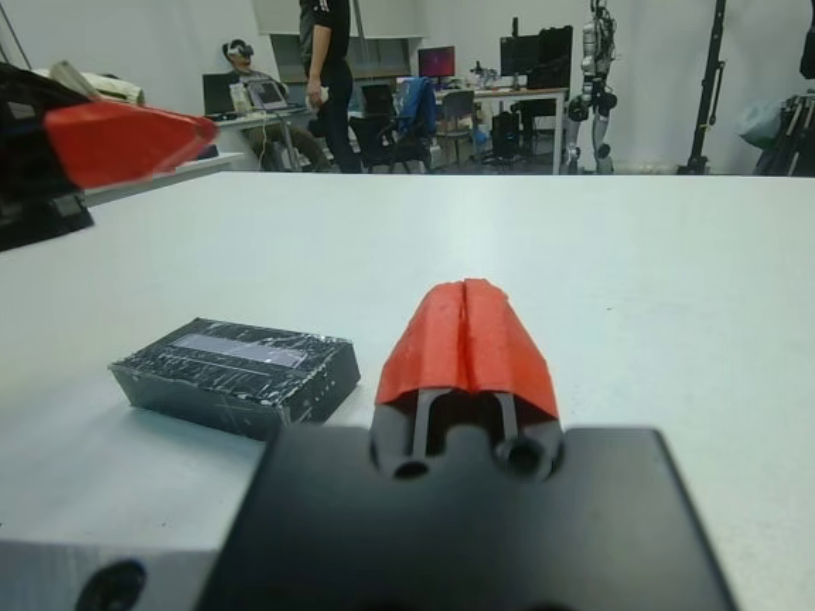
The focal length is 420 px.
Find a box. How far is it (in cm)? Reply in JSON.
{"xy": [238, 379], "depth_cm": 20.1}
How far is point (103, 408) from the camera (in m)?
0.23
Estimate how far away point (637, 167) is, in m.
2.45
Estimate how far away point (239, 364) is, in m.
0.21
